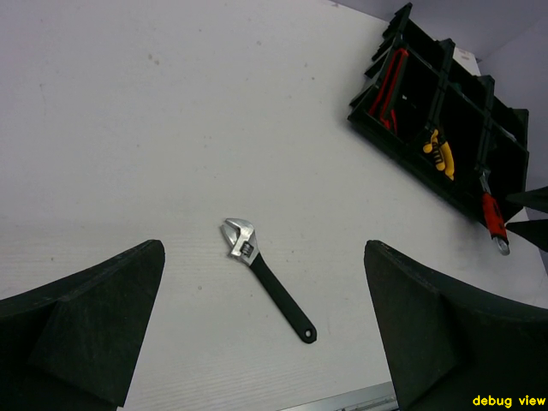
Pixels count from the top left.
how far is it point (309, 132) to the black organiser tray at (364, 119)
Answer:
95 mm
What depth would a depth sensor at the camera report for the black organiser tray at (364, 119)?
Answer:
544 mm
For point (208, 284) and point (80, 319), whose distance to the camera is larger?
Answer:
point (208, 284)
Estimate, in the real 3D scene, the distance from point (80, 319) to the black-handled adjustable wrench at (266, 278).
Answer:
338 mm
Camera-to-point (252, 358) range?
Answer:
390 mm
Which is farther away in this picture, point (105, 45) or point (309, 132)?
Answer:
point (309, 132)
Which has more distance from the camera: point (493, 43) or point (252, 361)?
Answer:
point (493, 43)
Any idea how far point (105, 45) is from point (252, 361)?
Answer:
434 mm
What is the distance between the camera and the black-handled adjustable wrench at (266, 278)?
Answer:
418 mm
